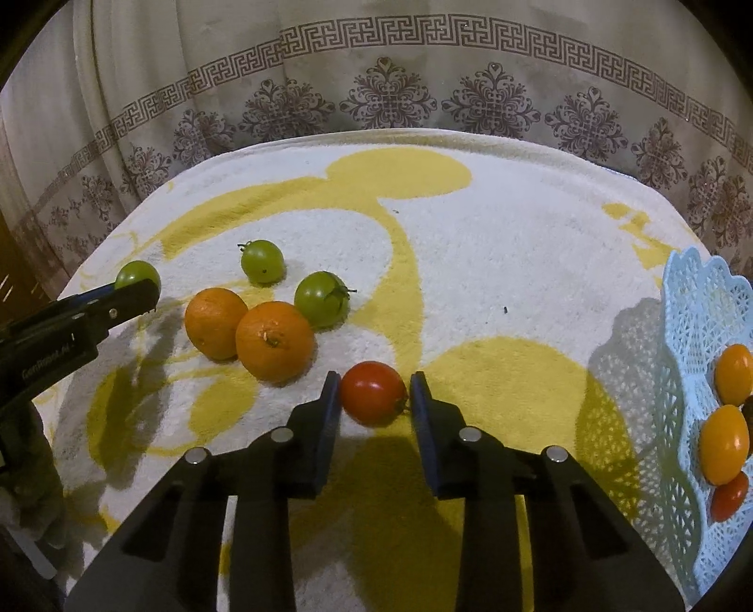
If the red tomato seen at (372, 391) gets picked up only if it is not closer to the camera than the green tomato seen at (262, 262), does the red tomato seen at (372, 391) get picked up?
no
If I tell someone to run a cable straight from the camera to one object, which needs more cable, the green tomato seen at (262, 262) or the red tomato seen at (372, 391)?
the green tomato
Which side of the photo is the green tomato seen at (262, 262) on, right or left?
left
Discarding the one that sits higher in the picture, which of the green tomato seen at (262, 262) or the red tomato seen at (372, 391) is kept?
the red tomato
Was the camera aimed too far right to have the green tomato seen at (262, 262) centred?
yes
